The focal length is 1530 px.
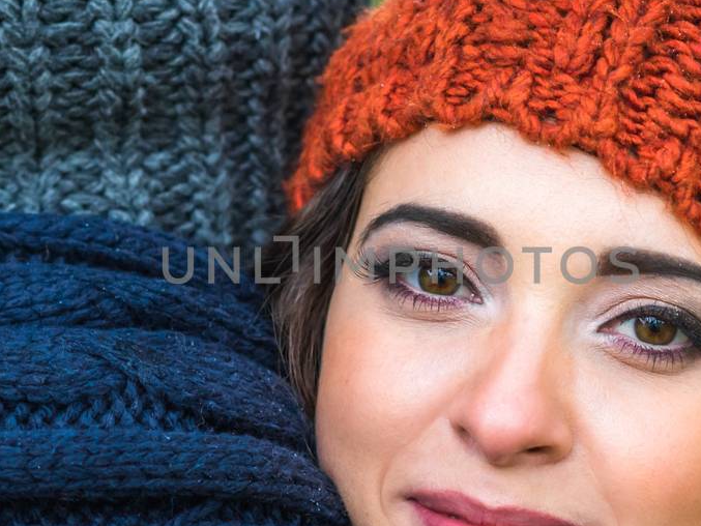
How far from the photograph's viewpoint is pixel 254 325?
8.14 feet

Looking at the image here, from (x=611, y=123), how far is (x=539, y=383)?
381 mm

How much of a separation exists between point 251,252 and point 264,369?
267mm

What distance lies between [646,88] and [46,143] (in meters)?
0.96

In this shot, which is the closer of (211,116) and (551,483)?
(551,483)

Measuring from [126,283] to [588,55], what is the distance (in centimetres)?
77

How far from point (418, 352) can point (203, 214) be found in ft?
1.60

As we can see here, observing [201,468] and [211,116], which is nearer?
[201,468]

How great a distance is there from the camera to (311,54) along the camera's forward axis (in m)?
2.66

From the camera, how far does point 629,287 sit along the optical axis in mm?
2167

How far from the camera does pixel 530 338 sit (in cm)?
216

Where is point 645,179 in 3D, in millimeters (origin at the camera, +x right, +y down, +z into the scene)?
(416, -118, 2144)

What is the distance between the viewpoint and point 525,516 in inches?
84.9

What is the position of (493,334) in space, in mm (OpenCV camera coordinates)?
(207, 104, 2204)

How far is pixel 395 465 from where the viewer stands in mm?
2261

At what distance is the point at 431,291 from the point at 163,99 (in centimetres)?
56

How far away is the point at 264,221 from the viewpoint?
8.62ft

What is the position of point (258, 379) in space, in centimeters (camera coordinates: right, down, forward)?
(-14, 18, 236)

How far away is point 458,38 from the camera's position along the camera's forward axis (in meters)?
2.32

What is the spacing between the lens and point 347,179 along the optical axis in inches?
97.5
